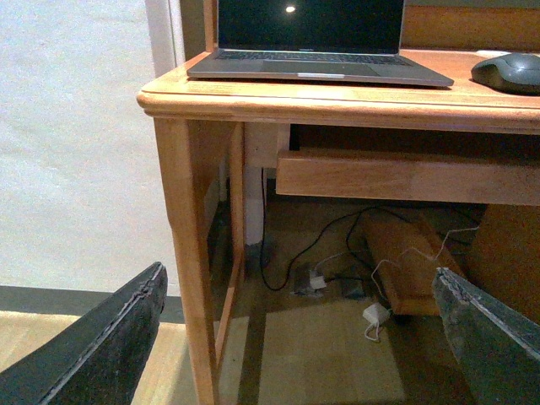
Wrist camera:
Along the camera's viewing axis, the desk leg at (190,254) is 0.446 meters out.
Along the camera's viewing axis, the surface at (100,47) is 0.582 meters out.
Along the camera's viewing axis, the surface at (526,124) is 0.320 meters out.
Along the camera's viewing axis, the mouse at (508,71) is 0.366 meters out.
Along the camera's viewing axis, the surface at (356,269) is 1.176 meters out.
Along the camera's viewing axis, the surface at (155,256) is 0.814 meters out.
